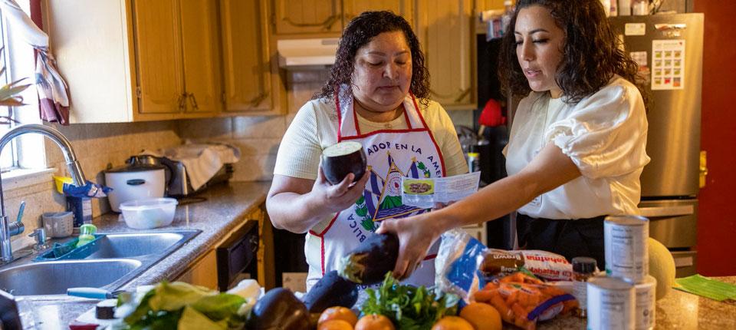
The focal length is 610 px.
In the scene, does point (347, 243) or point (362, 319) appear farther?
point (347, 243)

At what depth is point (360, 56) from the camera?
1.57 m

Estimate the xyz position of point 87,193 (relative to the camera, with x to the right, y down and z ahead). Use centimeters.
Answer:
(-106, 11, 229)

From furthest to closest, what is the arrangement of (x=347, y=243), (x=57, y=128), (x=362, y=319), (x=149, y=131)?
(x=149, y=131)
(x=57, y=128)
(x=347, y=243)
(x=362, y=319)

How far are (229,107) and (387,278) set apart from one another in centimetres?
272

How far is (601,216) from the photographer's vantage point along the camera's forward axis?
1455mm

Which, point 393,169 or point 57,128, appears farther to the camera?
point 57,128

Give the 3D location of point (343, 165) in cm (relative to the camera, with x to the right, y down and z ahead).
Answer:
(-5, 0, 118)

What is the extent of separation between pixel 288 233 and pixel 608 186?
220 centimetres

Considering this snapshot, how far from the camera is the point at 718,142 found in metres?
3.36

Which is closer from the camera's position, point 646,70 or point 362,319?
point 362,319

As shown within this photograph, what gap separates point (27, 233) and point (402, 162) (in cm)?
140

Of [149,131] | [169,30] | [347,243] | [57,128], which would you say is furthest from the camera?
[149,131]

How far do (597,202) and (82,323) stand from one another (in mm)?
1123

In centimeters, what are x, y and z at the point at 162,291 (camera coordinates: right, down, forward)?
(-32, 19, 94)

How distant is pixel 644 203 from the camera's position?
287cm

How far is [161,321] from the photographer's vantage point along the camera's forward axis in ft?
3.08

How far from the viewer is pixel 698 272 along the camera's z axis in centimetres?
340

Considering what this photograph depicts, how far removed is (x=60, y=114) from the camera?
2209mm

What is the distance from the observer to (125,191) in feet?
8.87

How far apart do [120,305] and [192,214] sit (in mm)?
1779

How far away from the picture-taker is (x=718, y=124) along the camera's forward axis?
3.34m

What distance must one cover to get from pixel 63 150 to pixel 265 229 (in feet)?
5.70
